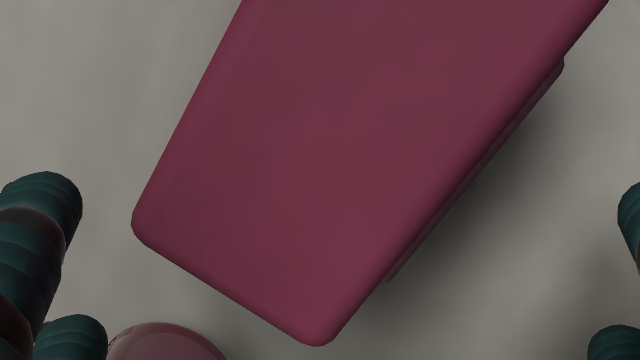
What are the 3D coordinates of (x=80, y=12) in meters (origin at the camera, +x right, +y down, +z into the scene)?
(-0.078, -0.054, 0.177)

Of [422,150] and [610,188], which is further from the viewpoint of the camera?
[610,188]

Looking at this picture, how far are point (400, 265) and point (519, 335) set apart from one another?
0.320 ft

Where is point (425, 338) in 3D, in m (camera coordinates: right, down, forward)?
(0.038, 0.058, 0.199)

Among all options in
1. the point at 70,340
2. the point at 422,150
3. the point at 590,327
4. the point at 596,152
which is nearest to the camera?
the point at 422,150

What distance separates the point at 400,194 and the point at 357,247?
13 mm

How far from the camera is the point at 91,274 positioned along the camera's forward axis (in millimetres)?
215

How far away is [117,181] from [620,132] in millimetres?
167

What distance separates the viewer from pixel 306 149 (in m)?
0.10

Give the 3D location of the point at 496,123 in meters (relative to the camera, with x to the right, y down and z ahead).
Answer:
(0.029, -0.009, 0.089)

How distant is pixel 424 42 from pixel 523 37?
1.5 cm

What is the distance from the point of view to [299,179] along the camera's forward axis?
0.10m

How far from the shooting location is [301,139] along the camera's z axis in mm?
95

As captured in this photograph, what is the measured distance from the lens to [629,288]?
17.8 centimetres

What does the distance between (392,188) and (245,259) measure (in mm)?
32

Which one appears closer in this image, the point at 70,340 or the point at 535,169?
the point at 70,340

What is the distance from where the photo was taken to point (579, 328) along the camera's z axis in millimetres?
186

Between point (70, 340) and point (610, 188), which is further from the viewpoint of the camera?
point (610, 188)

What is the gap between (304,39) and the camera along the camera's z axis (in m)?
0.09

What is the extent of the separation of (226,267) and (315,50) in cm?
4.6

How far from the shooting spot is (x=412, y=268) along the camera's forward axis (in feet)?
0.62

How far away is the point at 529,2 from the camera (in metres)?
0.08

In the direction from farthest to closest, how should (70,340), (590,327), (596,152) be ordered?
(590,327) > (596,152) > (70,340)
